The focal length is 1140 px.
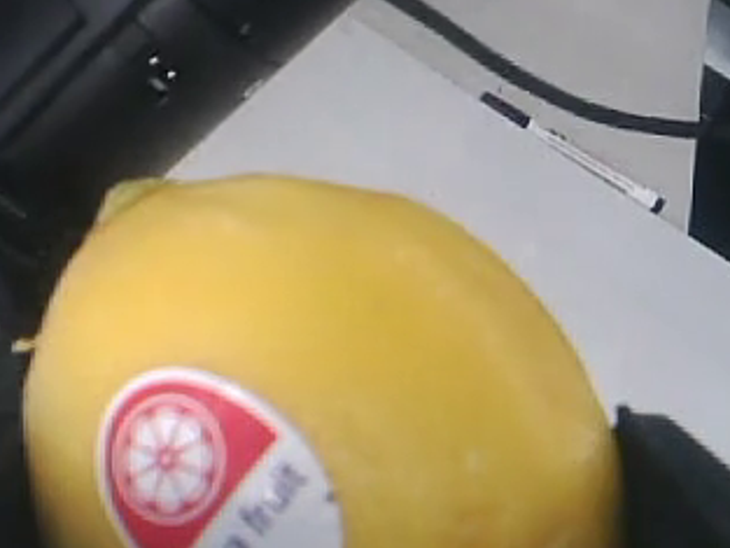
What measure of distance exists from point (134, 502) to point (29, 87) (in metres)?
0.143

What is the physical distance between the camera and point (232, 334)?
0.313 ft

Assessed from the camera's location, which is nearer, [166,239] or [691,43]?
[166,239]

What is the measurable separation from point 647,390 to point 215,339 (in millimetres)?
540

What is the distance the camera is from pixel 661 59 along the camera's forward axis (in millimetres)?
969

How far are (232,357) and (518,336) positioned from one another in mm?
26

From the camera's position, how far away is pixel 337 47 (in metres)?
0.717

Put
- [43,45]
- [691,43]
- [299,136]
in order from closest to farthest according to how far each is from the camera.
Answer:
[43,45]
[299,136]
[691,43]

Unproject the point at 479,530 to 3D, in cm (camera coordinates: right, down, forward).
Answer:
(0.9, 2.1, 9.6)

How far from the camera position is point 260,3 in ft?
0.735

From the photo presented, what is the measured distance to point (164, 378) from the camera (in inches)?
3.75

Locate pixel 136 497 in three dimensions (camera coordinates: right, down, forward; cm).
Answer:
(-1.9, 1.8, 9.5)

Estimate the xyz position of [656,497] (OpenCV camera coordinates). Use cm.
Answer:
(2.6, 2.0, 10.5)

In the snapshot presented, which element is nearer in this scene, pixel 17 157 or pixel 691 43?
pixel 17 157

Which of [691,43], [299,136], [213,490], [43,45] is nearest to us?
[213,490]

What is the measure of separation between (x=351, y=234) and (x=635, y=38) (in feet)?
3.049

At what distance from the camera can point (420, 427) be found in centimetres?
9.5

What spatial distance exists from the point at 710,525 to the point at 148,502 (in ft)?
0.148

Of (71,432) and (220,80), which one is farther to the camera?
(220,80)

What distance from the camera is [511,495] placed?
98mm

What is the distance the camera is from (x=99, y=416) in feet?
0.320

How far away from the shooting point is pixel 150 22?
0.218 metres

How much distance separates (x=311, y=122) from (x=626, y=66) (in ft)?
1.251
